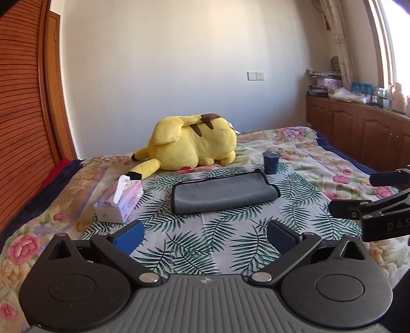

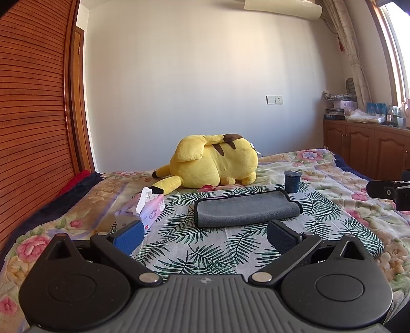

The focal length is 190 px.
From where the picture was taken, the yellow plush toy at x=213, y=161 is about seven hundred ninety-six millimetres away.
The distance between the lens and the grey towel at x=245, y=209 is five hundred thirty-one millimetres.
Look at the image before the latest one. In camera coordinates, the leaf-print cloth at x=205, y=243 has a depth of three hundred eighty-one millimetres.
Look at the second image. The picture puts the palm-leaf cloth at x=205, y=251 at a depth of three hundred eighty-four millimetres.
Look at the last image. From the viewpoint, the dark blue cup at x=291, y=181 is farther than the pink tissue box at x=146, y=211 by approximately one hundred thirty-seven millimetres.
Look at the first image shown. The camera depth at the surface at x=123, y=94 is one thousand five hundred forty-five millimetres.
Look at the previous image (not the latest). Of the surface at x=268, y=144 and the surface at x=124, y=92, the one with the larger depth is the surface at x=124, y=92.
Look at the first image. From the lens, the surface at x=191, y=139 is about seven hundred seventy-eight millimetres away.
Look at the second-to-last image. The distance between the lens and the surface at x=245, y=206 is four hundred eighty-eight millimetres.
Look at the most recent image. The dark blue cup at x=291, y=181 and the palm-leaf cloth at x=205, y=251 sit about four hundred millimetres from each other.
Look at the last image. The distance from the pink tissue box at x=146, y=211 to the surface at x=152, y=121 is one thousand four hundred forty-seven millimetres.
